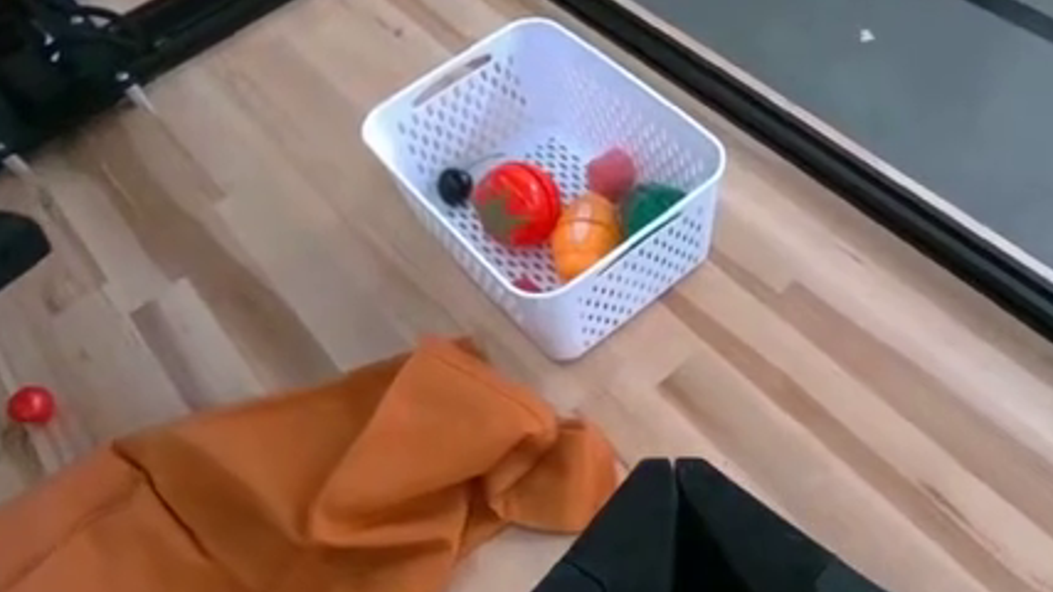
### What's the grasp width for the red tomato at <516, 193>?
0.051 m

### camera to the red tomato at <516, 193> distance pls
0.493 m

